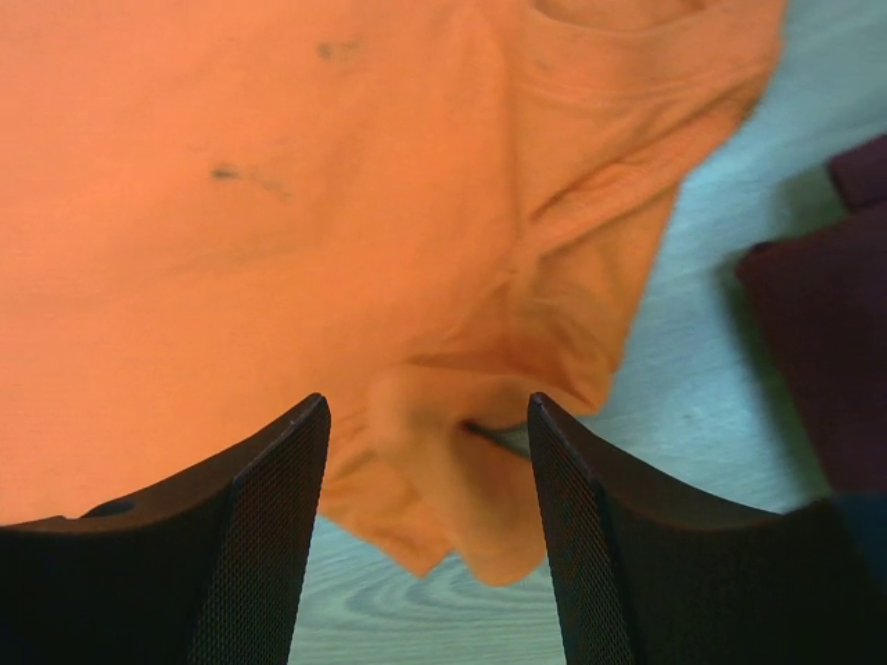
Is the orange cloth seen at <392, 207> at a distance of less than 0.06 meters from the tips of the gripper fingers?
no
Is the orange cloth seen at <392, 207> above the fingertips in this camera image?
yes
